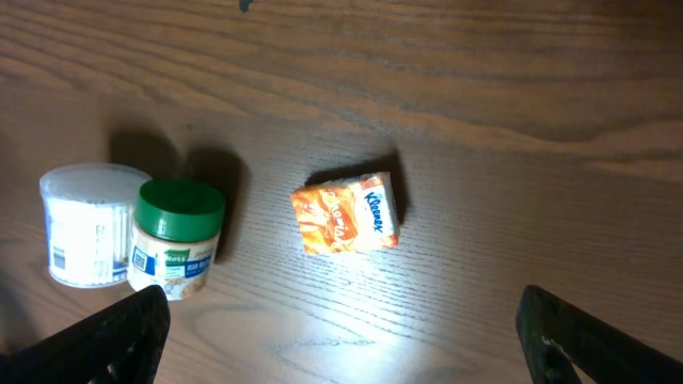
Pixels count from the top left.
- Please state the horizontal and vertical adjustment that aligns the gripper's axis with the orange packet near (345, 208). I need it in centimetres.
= right 0.4; down 4.3
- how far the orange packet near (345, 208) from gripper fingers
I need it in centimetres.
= 15.3
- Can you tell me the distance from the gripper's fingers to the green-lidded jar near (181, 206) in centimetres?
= 20.4
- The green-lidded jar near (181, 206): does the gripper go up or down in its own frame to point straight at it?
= down
